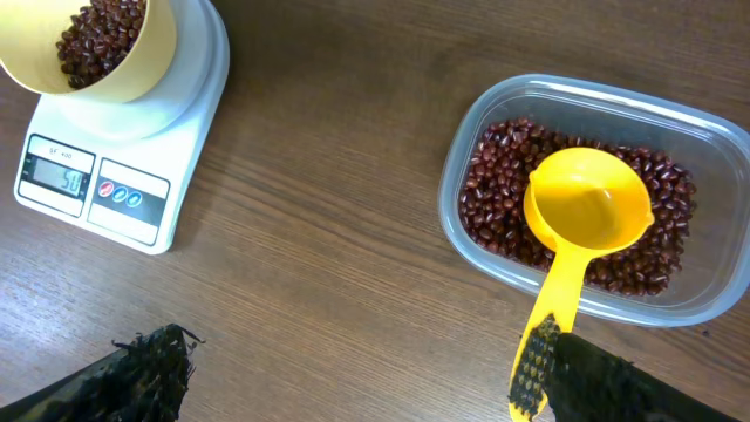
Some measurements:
To point the jaws dead-on at the pale yellow bowl located at (35, 19), how much should they move horizontally and vertically in the gripper frame?
Left: 25.3 centimeters, then up: 8.4 centimeters.
In this image, how far are the gripper's fingertips from the yellow scoop located at (587, 203)?
19.5 centimeters.
Is the white scale located at (110, 154) located on the left relative to the gripper in this image?
Yep.
How far past the fingertips, in the pointing direction, is the white scale located at (110, 154)?
22.6 centimeters.
